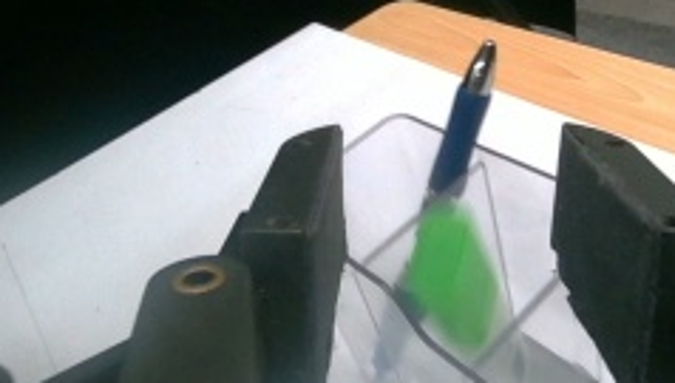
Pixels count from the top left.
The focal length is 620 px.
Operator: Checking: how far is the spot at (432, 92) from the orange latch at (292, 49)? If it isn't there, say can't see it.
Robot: can't see it
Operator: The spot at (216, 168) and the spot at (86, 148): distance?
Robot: approx. 80.8 cm
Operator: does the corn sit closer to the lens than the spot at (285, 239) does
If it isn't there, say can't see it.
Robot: can't see it
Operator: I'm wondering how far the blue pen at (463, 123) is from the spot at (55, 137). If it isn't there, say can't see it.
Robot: approx. 104.8 cm
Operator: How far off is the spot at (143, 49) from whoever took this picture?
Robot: approx. 112.3 cm
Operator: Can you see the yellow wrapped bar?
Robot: no
